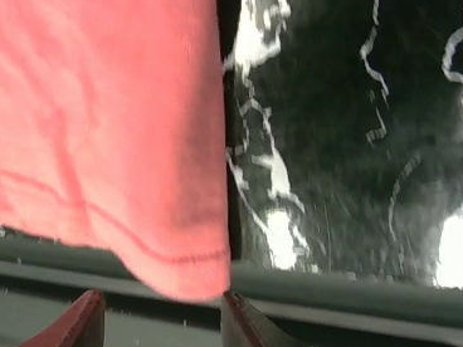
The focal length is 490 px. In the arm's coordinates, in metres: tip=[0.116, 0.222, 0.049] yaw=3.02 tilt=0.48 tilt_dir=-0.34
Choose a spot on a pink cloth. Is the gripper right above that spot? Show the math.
Pink cloth: pixel (20, 81)
Going straight down, the gripper lands at: (197, 248)
Error right in the picture ≈ -0.068 m
Error up in the picture ≈ 0.043 m
Picture right, in the arm's axes = (cos(yaw), sin(yaw)) = (cos(3.02), sin(3.02)) = (-0.993, 0.121)
Picture up, in the arm's axes = (-sin(yaw), cos(yaw)) = (-0.121, -0.993)
Move = error right × picture right + error up × picture up = -0.068 × (-0.993, 0.121) + 0.043 × (-0.121, -0.993) = (0.062, -0.051) m
Goal = tip + move = (0.116, 0.222) + (0.062, -0.051) = (0.178, 0.171) m
Length of the move = √(0.062² + (-0.051)²) = 0.080 m
Lined up (within 0.02 m)? 0.080 ≥ 0.02, so no
